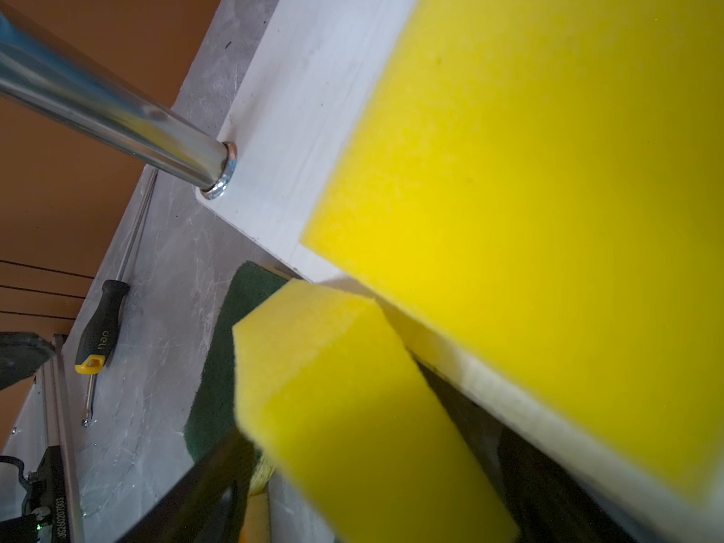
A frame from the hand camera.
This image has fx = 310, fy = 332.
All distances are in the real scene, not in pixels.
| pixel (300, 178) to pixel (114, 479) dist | 13 in |
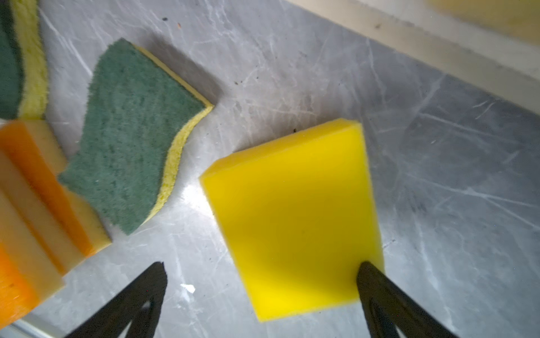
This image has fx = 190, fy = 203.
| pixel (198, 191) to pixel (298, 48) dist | 5 in |
